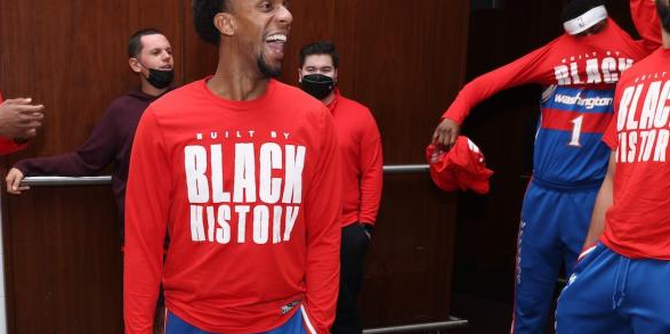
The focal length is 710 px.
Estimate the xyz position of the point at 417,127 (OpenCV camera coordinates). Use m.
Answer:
(0.43, -0.21, 3.83)

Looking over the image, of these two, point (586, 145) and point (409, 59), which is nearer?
point (586, 145)

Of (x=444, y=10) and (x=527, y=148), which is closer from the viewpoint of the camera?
(x=444, y=10)

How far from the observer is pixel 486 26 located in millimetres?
5670

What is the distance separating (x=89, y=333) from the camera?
3053mm

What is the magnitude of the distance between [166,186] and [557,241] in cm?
207

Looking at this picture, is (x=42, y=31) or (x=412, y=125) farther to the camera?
(x=412, y=125)

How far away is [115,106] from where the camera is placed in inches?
110

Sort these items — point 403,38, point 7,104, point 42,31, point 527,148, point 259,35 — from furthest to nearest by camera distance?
point 527,148 > point 403,38 > point 42,31 > point 7,104 > point 259,35

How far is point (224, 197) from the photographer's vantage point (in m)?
1.52

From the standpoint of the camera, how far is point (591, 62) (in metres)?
3.07

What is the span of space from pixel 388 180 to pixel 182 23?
4.46ft

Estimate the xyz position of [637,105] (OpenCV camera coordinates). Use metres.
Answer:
(0.88, -0.18, 2.18)

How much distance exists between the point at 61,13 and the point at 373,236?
1892 mm

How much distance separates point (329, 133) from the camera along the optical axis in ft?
5.46

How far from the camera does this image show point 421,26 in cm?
379

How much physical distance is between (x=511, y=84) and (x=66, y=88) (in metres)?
1.97

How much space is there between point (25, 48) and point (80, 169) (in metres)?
0.56

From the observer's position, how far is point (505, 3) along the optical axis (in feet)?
18.1

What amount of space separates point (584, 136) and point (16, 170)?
2.25 metres

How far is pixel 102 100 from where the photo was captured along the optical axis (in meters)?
3.00

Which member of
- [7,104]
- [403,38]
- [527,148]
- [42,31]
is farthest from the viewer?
[527,148]

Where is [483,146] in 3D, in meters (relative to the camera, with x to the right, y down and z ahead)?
(1.13, -0.16, 5.56)
